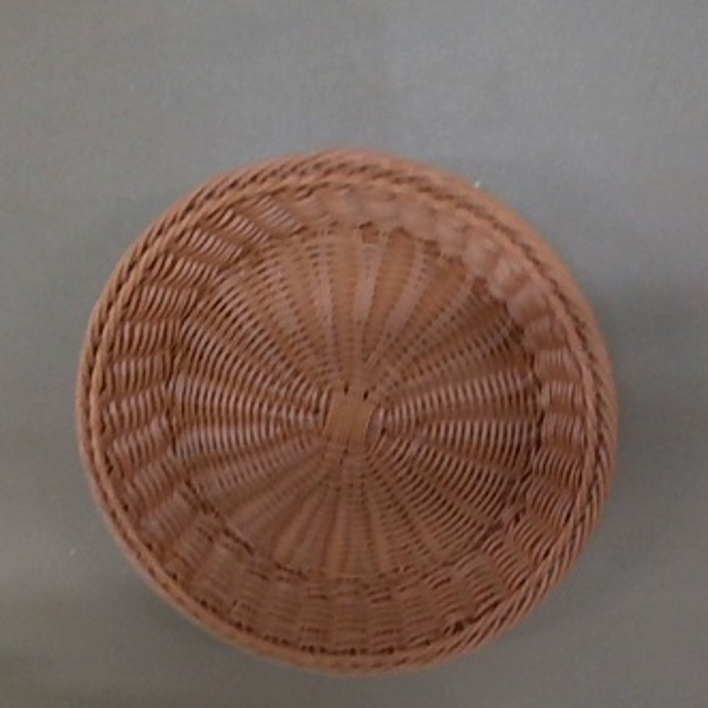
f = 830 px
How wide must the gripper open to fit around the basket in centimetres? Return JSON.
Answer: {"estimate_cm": 28.9}
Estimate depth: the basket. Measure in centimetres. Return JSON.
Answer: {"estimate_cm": 48.5}
